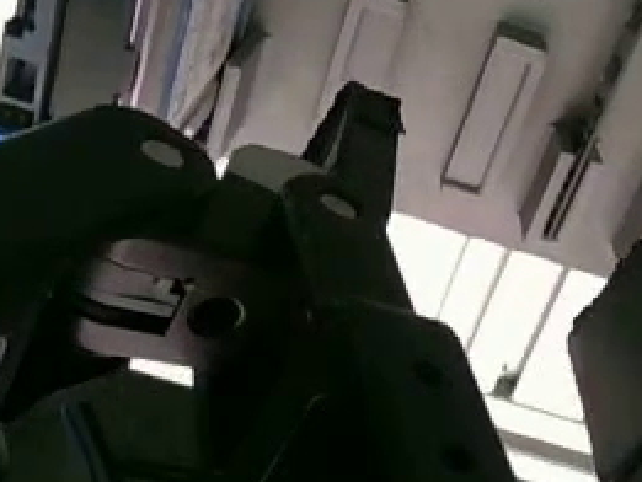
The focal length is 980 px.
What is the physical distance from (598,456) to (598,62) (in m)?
0.212

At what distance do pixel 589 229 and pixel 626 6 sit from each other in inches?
3.13

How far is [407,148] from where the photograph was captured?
33.6 centimetres

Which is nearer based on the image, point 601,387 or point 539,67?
point 601,387

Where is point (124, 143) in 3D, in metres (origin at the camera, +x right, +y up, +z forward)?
(-0.020, 0.010, 0.104)

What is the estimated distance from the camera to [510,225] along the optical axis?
34.4cm

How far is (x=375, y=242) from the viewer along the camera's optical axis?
111 mm

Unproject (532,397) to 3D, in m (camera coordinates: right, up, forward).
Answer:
(0.085, -0.063, 0.386)

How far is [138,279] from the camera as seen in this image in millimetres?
103

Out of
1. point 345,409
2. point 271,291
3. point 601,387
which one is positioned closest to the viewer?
point 345,409

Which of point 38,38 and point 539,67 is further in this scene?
point 539,67

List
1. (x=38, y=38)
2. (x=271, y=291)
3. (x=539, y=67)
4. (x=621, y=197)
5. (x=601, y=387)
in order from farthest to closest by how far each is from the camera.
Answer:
(x=621, y=197)
(x=539, y=67)
(x=38, y=38)
(x=601, y=387)
(x=271, y=291)

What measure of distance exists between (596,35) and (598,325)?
189 millimetres

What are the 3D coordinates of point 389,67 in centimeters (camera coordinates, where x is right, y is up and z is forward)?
(2.3, 5.7, 32.4)

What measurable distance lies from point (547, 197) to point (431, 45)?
2.46 inches

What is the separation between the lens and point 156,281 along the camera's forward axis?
0.104m

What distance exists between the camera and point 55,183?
9.4 centimetres

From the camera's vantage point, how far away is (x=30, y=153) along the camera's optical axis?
0.097 m

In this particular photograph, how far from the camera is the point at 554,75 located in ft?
1.044

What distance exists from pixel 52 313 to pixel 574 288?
0.948 feet

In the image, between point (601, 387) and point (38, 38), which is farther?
point (38, 38)

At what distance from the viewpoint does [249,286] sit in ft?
0.351

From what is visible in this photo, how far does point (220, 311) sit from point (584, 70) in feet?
0.782
